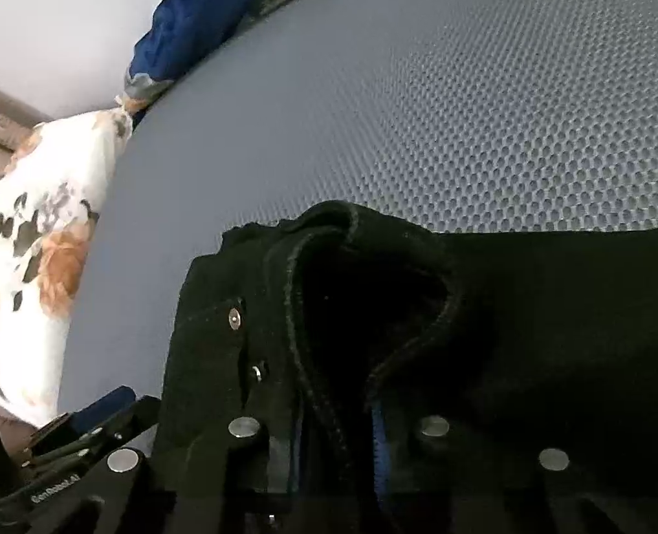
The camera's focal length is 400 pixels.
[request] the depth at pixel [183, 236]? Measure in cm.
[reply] It's roughly 36.0 centimetres from the lens.
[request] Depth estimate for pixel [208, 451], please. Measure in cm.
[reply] Approximately 7.4 centimetres.
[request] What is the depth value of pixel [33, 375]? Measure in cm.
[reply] I'd estimate 52.6 centimetres.
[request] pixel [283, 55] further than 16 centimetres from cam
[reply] yes
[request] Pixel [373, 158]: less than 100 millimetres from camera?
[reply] no
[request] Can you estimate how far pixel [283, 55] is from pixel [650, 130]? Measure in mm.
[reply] About 330 millimetres, straight-line.
